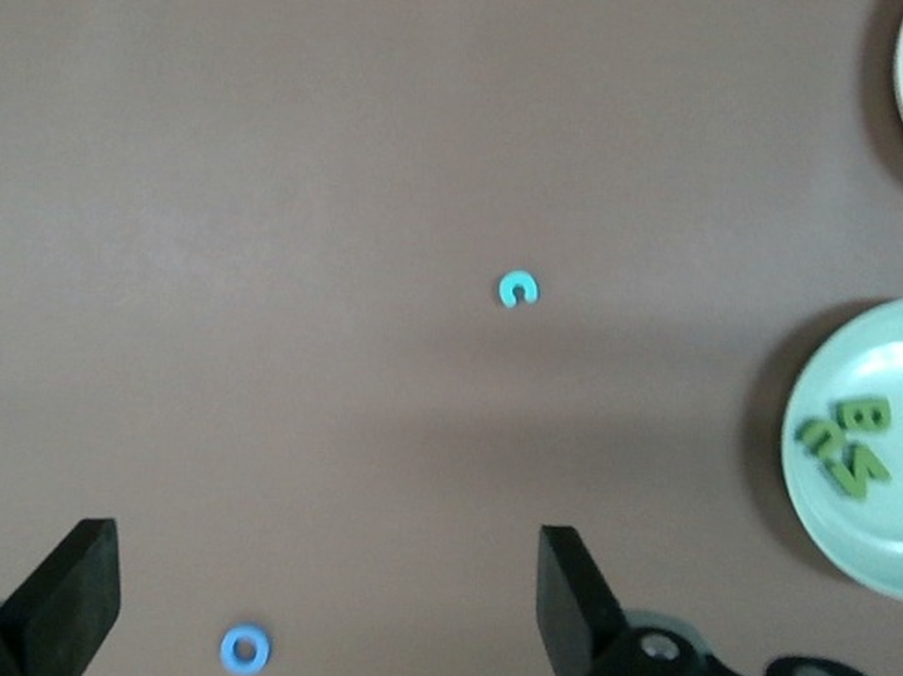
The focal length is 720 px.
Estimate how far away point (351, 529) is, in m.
0.49
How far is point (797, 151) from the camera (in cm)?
48.9
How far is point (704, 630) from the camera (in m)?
0.49
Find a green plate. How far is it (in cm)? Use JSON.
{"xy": [874, 489], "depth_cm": 48.1}
